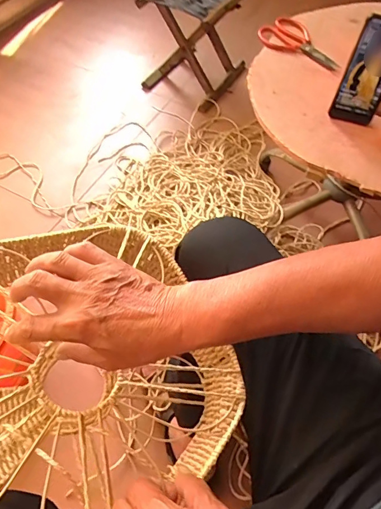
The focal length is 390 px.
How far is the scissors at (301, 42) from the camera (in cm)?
79.3
